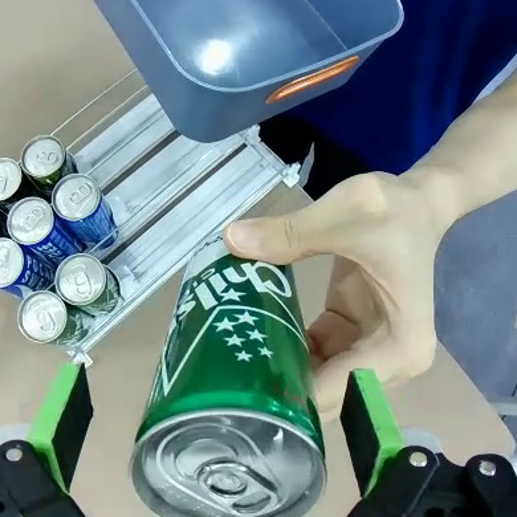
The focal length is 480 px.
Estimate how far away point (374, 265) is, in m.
0.206
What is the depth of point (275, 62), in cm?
38.3
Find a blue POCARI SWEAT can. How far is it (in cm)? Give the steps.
Location: (33, 227)
Edge pixels: (24, 246), (56, 221)
Apparent size = sqrt((56 - 24)^2 + (246 - 221)^2) = 41 px
True size ≈ 4.1 cm
Depth = focal length * true size / apparent size = 480 * 4.1 / 41 = 48.0 cm
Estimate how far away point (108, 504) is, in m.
0.532
